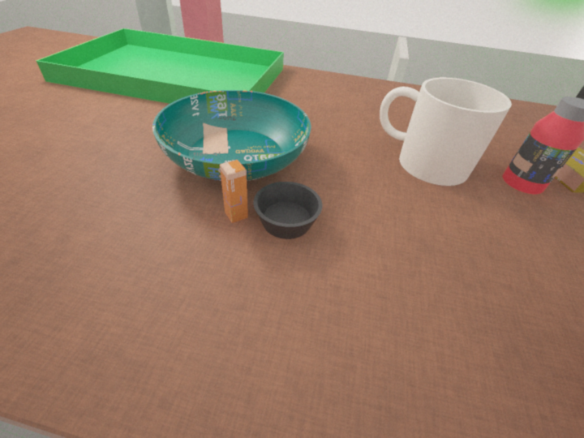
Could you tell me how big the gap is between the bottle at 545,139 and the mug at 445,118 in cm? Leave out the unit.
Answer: 4
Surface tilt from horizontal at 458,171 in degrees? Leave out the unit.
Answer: 87
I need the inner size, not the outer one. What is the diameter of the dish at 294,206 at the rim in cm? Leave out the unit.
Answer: 6
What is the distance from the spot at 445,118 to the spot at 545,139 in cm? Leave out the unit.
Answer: 11
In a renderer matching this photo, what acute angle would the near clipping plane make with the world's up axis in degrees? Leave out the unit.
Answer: 43
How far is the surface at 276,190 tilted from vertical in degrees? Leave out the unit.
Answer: 18
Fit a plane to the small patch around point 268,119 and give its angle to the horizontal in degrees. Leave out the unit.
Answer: 46
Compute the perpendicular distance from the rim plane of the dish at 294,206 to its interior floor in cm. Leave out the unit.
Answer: 2
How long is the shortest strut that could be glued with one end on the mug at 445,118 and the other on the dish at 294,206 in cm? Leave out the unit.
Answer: 14
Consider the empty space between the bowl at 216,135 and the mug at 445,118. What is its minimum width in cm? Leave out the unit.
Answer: 10
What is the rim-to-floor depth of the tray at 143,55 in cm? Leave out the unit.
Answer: 3
